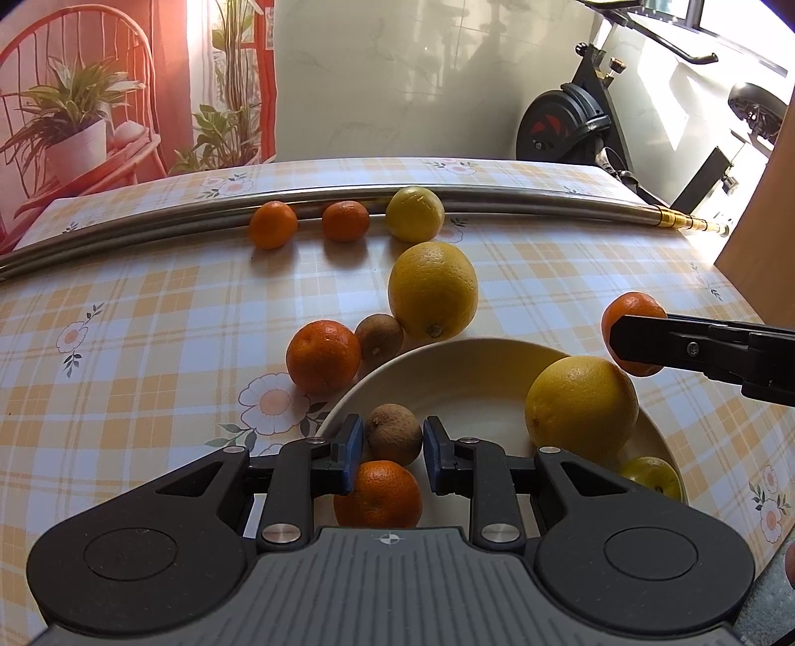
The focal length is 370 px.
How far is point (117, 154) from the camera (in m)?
0.504
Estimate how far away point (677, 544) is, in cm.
4.5
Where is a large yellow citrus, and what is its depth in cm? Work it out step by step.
Pixel: (432, 279)
Edge pixels: (388, 291), (477, 291)
Apparent span = 477 - 388 = 89 px
True span ≈ 5.0 cm
Distance = focal length × true span / apparent span = 370 × 5.0 / 89 = 20.8 cm
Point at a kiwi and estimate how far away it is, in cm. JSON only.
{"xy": [393, 434], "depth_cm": 13.9}
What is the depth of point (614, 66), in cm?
73.1
